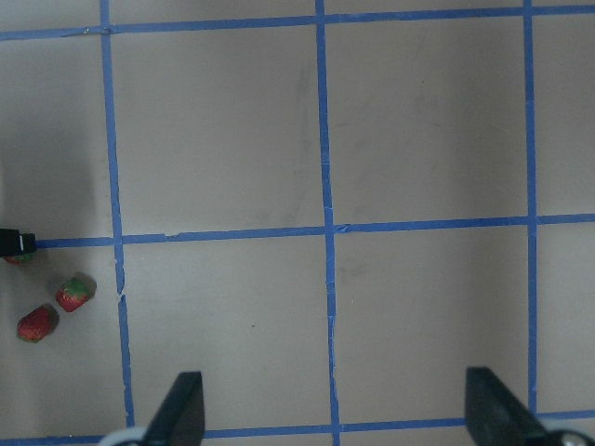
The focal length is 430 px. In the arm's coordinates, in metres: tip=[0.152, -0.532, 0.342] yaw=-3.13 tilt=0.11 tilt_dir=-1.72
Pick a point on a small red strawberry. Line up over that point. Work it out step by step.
Small red strawberry: pixel (72, 293)
Going straight down, the gripper lands at: (307, 274)
Error right in the image: about -0.259 m
Error up in the image: about -0.012 m
Image right, in the arm's axes = (cos(yaw), sin(yaw)) = (cos(-3.13), sin(-3.13)) = (-1.000, -0.012)
Image up, in the arm's axes = (-sin(yaw), cos(yaw)) = (0.012, -1.000)
Move = error right * image right + error up * image up = -0.259 * (-1.000, -0.012) + (-0.012) * (0.012, -1.000) = (0.259, 0.015) m
Target = tip + move = (0.152, -0.532) + (0.259, 0.015) = (0.411, -0.517) m
Length of the move = sqrt(0.259^2 + 0.015^2) = 0.259 m
Lined up before moving (within 0.02 m)? 0.259 >= 0.02, so no
